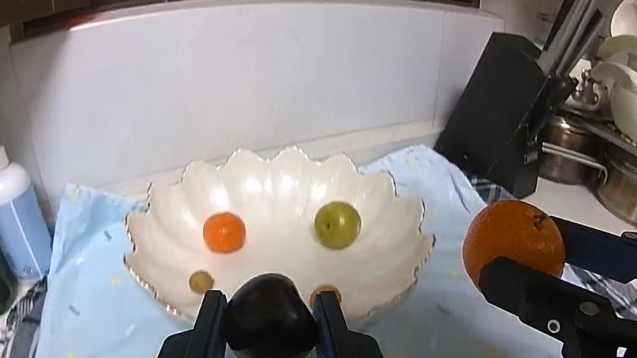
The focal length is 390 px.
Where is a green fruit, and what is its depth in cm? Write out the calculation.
Pixel: (339, 221)
Endpoints: (337, 201), (337, 249)
Size in the image = 249 − 201 = 48 px
Actual size ≈ 4.9 cm
Distance = focal length × actual size / size in the image = 390 × 4.9 / 48 = 39.8 cm
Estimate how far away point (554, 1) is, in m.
0.521
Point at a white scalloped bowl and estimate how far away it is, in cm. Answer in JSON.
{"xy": [275, 196], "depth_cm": 46.4}
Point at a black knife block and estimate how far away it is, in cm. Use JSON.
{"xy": [490, 133], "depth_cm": 48.7}
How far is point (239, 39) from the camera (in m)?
0.413
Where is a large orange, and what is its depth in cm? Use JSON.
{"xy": [515, 230], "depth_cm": 12.7}
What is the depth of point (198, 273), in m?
0.350
